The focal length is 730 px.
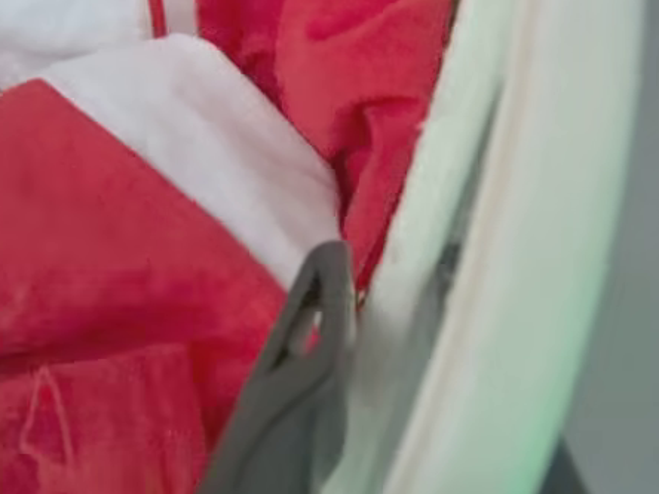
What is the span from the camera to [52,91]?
0.190 metres

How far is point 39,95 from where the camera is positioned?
189 millimetres

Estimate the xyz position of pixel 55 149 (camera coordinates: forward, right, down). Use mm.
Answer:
(183, -68, -24)

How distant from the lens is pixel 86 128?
0.187 m

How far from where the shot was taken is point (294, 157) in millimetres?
197

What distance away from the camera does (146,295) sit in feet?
0.563

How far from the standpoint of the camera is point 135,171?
0.603ft

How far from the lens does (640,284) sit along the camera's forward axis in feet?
0.879

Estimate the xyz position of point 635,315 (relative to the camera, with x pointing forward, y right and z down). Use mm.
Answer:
(269, 116, 26)

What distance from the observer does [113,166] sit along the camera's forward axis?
18.4 cm

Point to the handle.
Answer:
(526,287)
